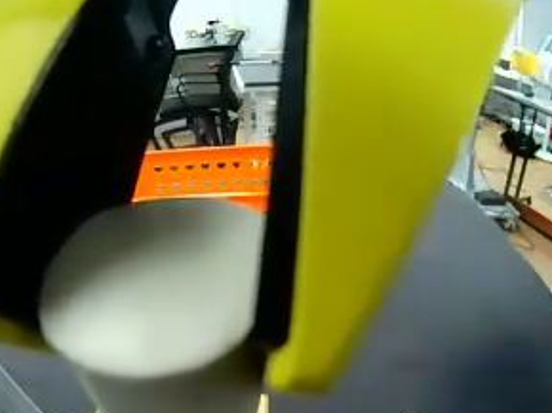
lens-to-surface at (4, 44) distance: 6.5 cm
the surface at (450, 387) distance from viewpoint: 28.5 cm
the surface at (427, 77) camera depth: 6.8 cm
the surface at (442, 326) depth estimate: 35.1 cm
more distant: the surface at (315, 141) or the surface at (486, 141): the surface at (486, 141)
the surface at (434, 75) distance from lens: 6.8 cm
